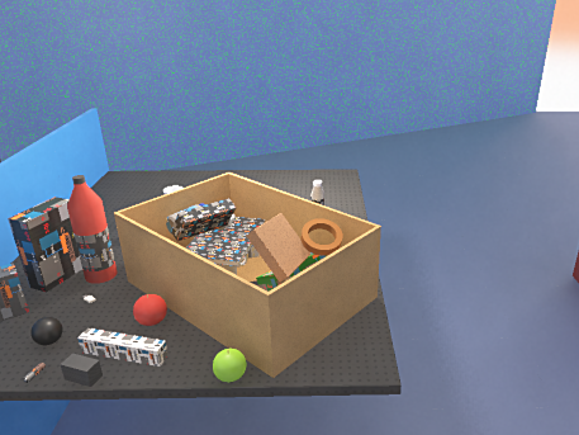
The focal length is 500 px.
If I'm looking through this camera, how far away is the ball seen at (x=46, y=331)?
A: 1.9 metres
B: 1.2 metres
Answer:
B: 1.2 metres
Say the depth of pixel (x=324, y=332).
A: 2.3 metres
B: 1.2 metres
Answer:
B: 1.2 metres
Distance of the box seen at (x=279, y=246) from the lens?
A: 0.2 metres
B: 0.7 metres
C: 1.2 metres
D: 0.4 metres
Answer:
C: 1.2 metres
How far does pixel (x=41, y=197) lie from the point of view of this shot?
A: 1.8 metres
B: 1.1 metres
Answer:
A: 1.8 metres
